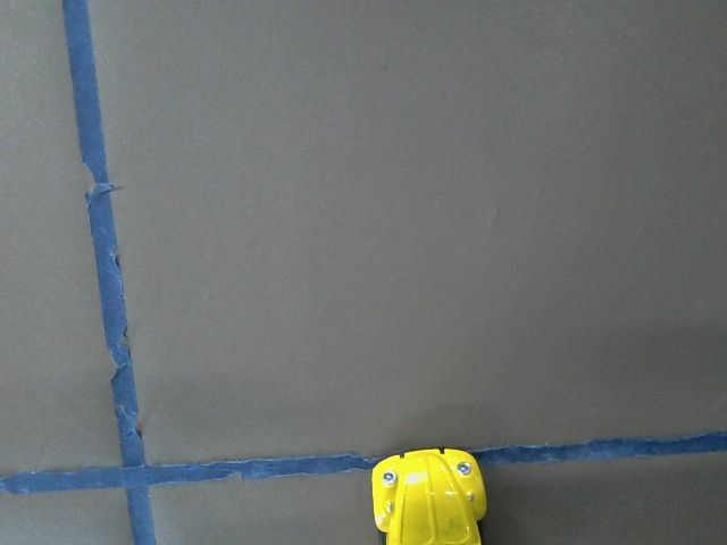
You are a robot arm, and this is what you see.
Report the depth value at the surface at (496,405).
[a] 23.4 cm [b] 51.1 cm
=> a
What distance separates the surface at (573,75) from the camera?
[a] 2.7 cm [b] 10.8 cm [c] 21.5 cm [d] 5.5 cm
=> c
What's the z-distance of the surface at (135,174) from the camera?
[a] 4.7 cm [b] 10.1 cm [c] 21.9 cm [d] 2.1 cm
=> c
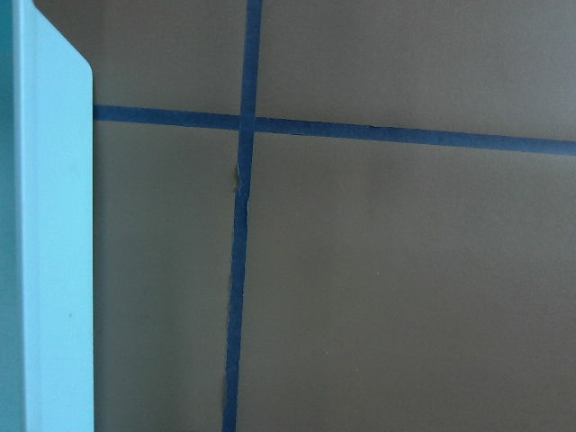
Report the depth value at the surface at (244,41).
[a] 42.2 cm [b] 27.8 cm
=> b
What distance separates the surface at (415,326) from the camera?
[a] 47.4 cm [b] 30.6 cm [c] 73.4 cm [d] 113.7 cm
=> b
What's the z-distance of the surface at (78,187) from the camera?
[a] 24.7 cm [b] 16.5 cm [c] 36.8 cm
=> a
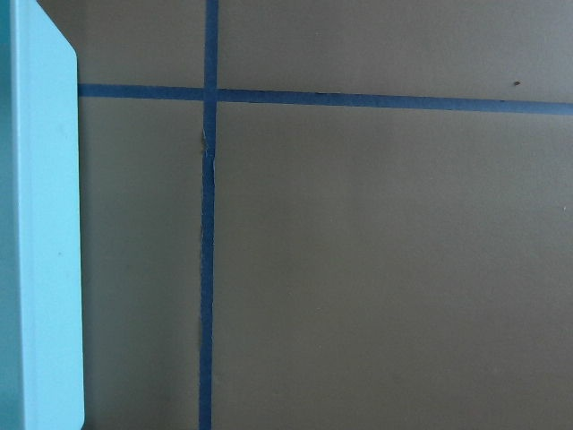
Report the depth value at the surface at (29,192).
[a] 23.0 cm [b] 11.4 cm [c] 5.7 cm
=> a
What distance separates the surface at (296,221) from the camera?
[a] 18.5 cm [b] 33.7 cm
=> b
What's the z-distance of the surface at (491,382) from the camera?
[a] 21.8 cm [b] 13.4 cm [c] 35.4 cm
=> c
